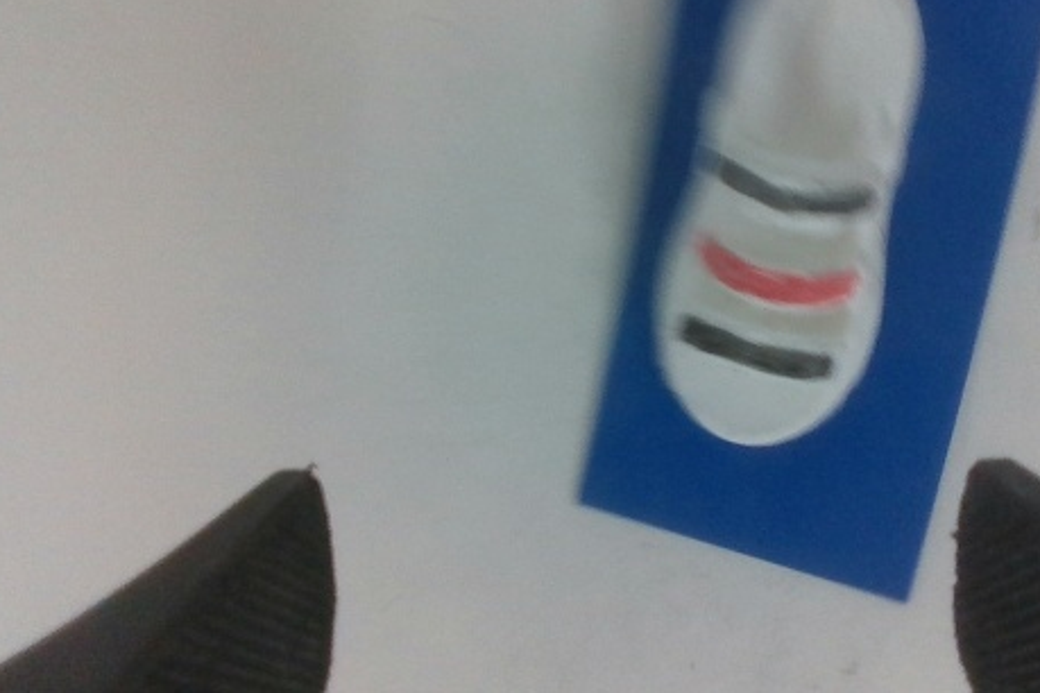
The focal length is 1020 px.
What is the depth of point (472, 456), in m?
0.301
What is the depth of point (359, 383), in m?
0.305
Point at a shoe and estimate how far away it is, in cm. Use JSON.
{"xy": [773, 263], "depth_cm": 25.8}
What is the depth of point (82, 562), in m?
0.327
